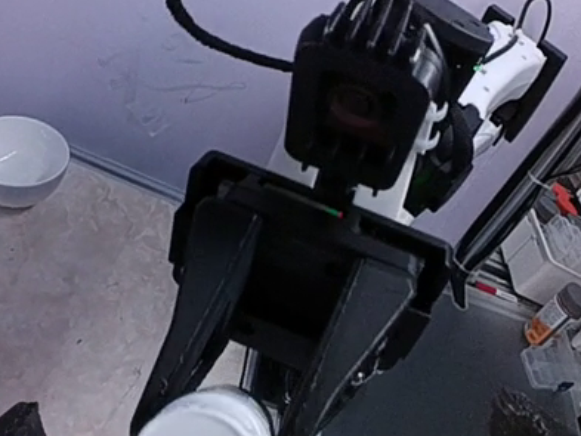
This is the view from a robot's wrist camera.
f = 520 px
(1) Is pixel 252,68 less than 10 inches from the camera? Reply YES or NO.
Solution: NO
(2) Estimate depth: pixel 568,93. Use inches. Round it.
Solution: Approximately 23 inches
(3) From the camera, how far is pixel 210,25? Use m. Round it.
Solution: Approximately 0.58 metres
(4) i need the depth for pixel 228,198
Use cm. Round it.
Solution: Approximately 17 centimetres
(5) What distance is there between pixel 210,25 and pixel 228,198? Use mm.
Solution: Approximately 469 millimetres
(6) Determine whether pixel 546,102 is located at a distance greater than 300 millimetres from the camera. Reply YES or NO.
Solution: YES
